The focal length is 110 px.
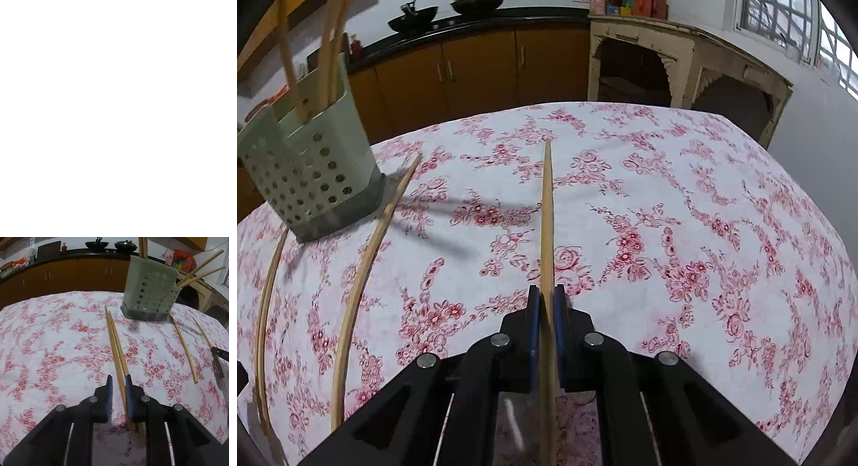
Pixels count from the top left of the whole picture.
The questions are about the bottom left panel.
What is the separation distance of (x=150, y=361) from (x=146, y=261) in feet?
0.59

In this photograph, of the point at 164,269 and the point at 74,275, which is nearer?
the point at 164,269

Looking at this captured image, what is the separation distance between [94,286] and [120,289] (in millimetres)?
334

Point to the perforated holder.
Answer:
[150,293]

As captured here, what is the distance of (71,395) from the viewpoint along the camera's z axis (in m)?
0.12

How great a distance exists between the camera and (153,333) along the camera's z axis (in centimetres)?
22.0

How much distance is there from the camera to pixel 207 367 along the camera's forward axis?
0.18m

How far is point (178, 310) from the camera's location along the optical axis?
33.5 centimetres

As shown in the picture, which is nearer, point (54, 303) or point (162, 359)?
point (162, 359)

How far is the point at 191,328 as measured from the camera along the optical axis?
0.28 m

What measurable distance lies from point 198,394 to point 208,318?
20.77 inches

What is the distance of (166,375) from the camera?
15.9 cm

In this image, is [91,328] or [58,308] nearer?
[91,328]

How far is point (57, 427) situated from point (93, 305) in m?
0.27

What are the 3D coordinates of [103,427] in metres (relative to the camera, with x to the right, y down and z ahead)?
(-0.014, 0.089, 0.104)

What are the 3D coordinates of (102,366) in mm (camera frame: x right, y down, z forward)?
(-18, 21, 156)

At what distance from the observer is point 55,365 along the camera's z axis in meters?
0.14

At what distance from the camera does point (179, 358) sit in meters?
0.18
